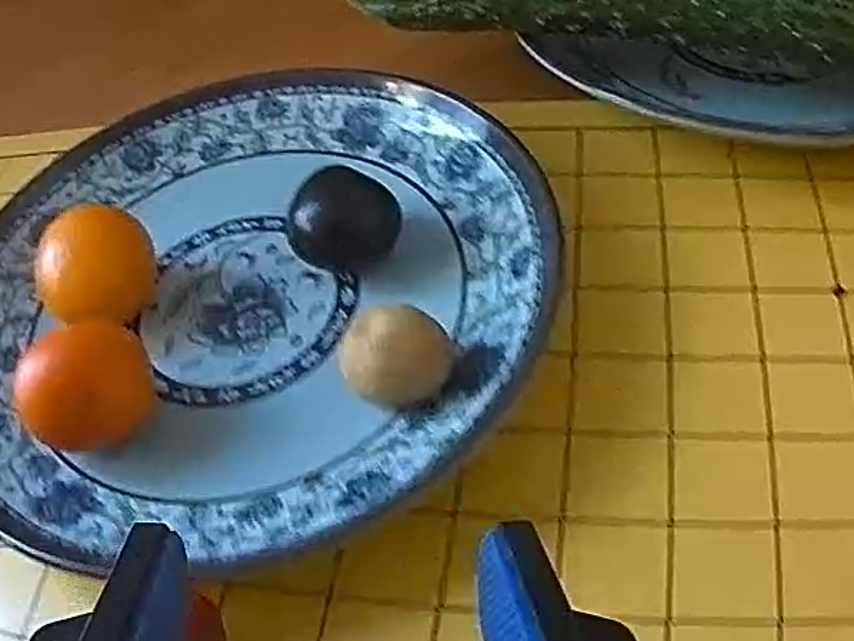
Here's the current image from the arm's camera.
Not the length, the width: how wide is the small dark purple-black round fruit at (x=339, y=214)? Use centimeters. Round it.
Close to 3 cm.
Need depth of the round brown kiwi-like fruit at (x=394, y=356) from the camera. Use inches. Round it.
Maybe 7 in.
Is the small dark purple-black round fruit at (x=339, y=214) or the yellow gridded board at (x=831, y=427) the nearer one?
That would be the yellow gridded board.
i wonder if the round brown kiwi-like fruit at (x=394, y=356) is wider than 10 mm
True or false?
true
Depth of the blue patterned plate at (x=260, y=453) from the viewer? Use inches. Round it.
I'd estimate 8 in.
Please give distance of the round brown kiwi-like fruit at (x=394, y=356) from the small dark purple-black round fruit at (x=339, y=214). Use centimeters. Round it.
approx 5 cm
